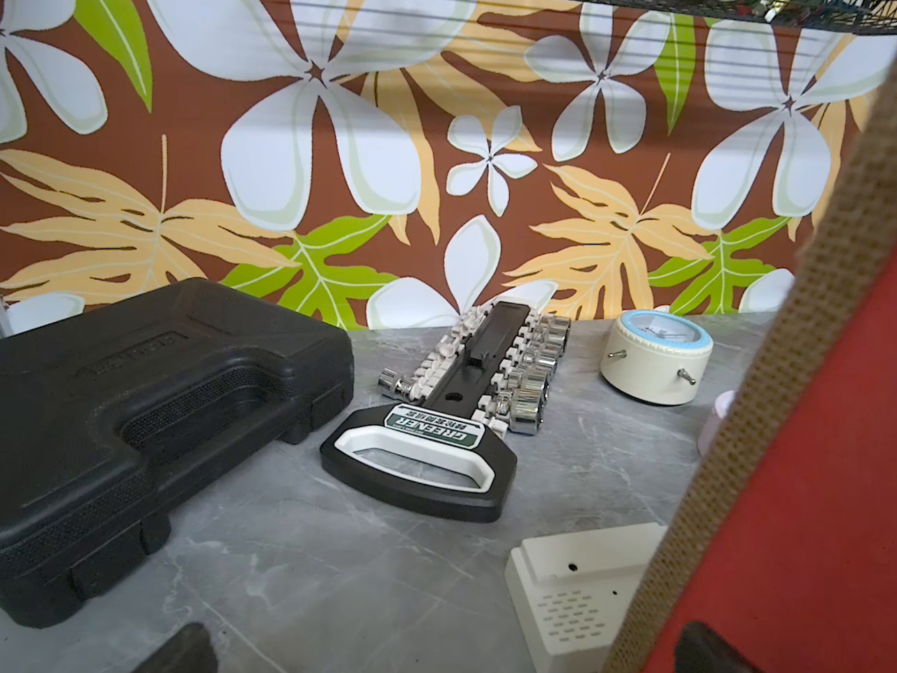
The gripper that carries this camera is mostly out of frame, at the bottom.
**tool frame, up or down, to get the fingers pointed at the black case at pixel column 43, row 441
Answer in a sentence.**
To aim directly at the black case at pixel column 43, row 441, the end effector must shift, in its own frame, down.

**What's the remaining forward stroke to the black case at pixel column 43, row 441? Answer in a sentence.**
The forward distance from the fingertips along the gripper's pointing direction to the black case at pixel column 43, row 441 is 0.134 m.

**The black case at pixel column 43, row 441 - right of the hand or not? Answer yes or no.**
No

